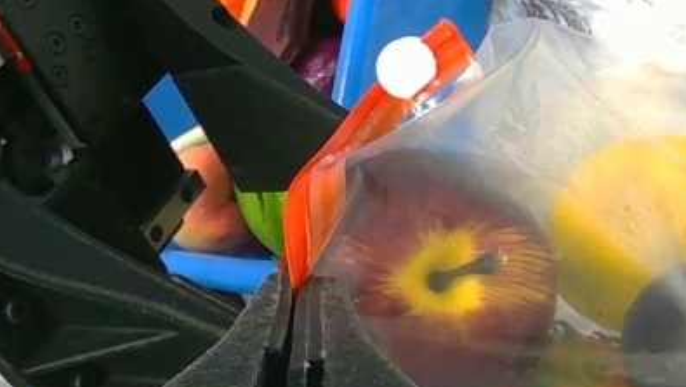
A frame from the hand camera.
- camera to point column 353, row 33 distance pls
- It's 38.5 cm away.
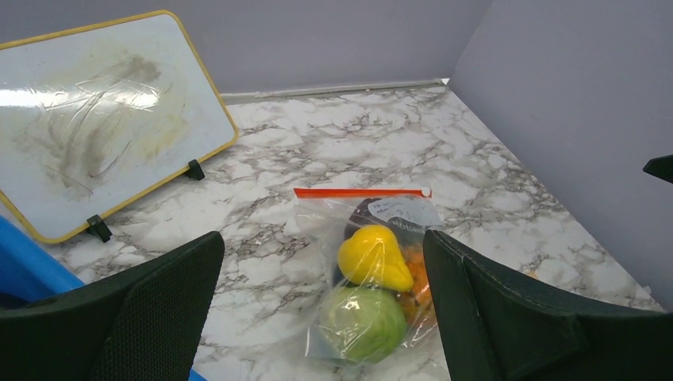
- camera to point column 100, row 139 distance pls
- It's 42.9 cm away.
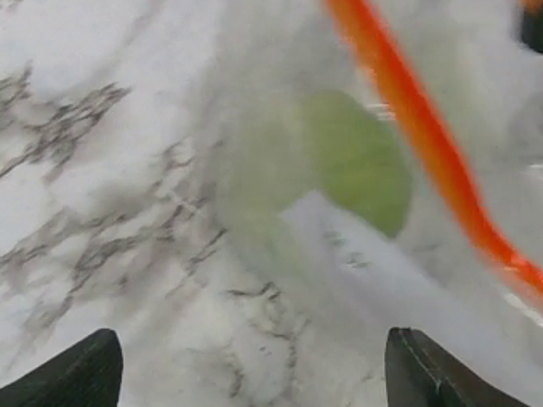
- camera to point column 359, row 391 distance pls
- It's 39.4 cm away.
